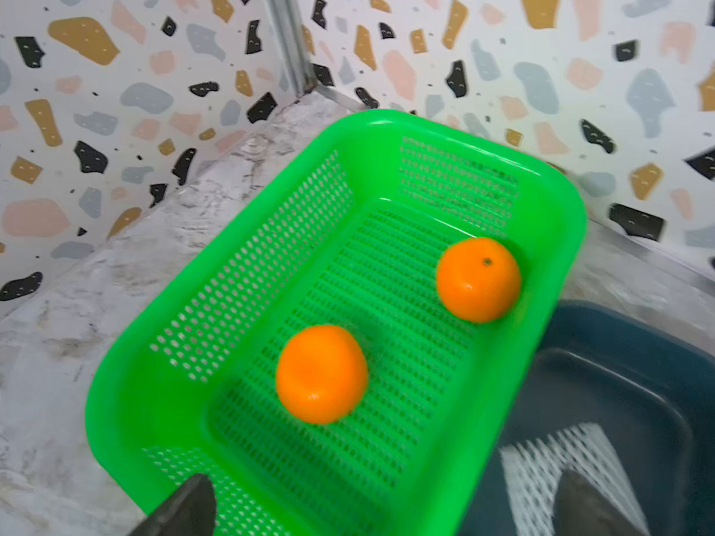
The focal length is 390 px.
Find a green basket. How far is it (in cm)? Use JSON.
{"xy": [344, 499], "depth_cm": 30.7}
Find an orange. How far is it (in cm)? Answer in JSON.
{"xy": [321, 363], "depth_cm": 30.3}
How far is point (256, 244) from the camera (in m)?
0.35
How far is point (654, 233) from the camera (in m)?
0.42
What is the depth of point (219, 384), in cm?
35.8
